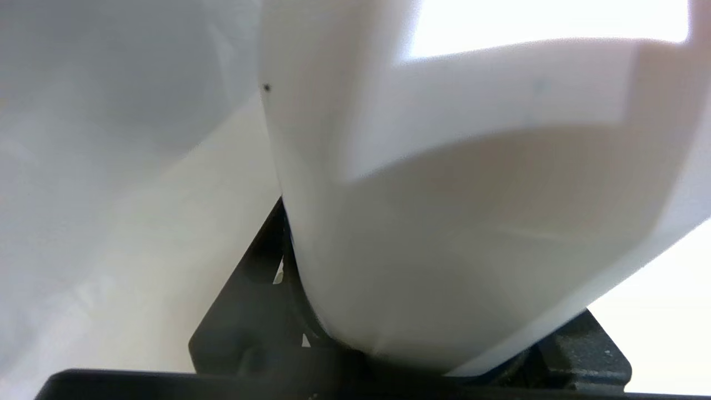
Q1. Tell me: the point at [637, 307] or the point at [77, 351], which is nearer the camera?
A1. the point at [77, 351]

Q2. What's the 3D distance the point at [624, 293] to the point at [637, 307]?
A2. 1.2 cm

Q3. Under 10 cm from the camera, the point at [624, 293]?
A3. nope

Q4. Under 10 cm from the camera, the point at [625, 324]?
A4. nope

Q5. what is distance of the point at [687, 368] to the camera
A5. 24.1 cm

Q6. How far is the point at [681, 371] from me, looking through this camera?
A6. 23.9 cm

Q7. In this picture, how far from the camera is the point at [679, 375]?
A7. 23.8 cm

Q8. Tell me the distance between the point at [679, 375] and the point at [681, 371].
A8. 0.4 cm

